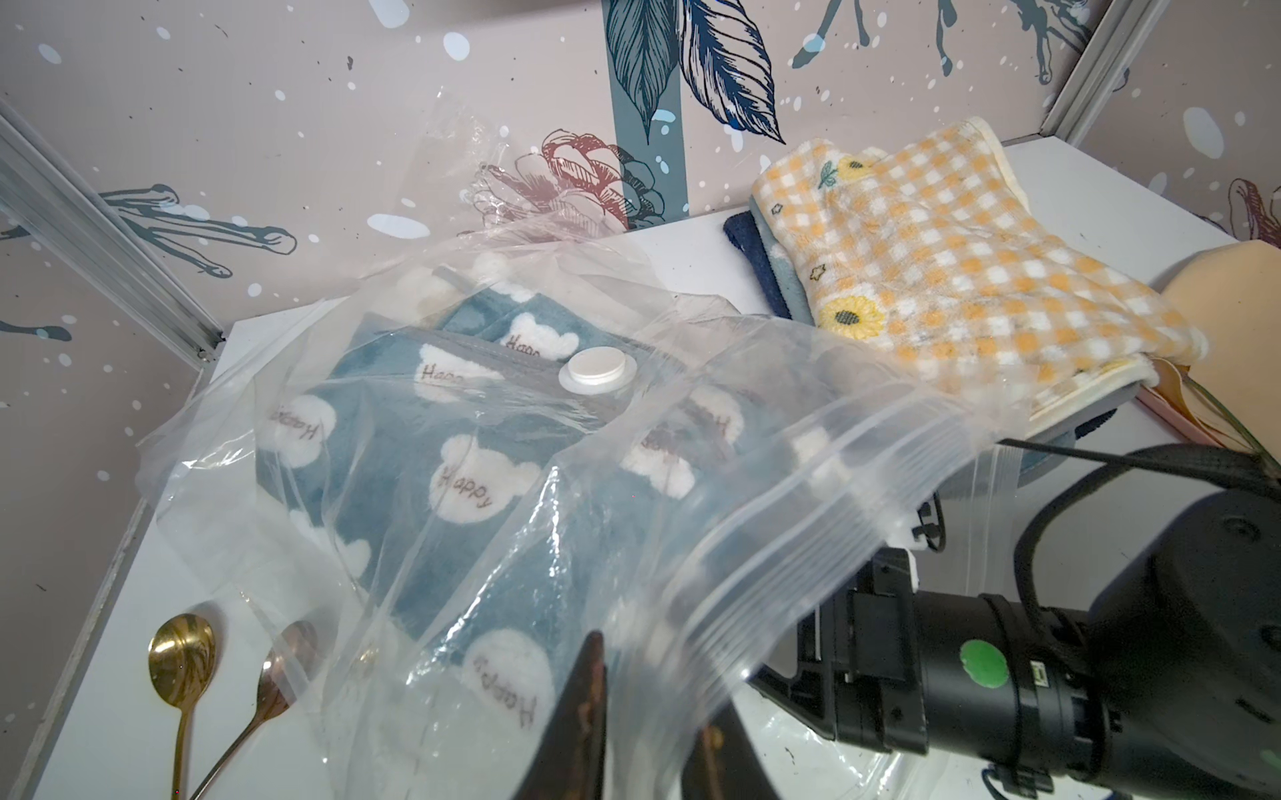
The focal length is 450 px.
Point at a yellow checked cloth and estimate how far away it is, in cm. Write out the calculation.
Pixel: (931, 271)
Opposite edges: (816, 140), (1086, 405)
Span in pixels = sqrt((1086 - 816)^2 + (405 - 140)^2) = 378 px
Real span ≈ 31.8 cm
Depth = focal length * real span / span in pixels = 450 * 31.8 / 378 = 37.9 cm
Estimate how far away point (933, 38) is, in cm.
56.8
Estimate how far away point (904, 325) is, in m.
0.335
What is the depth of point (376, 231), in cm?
54.1
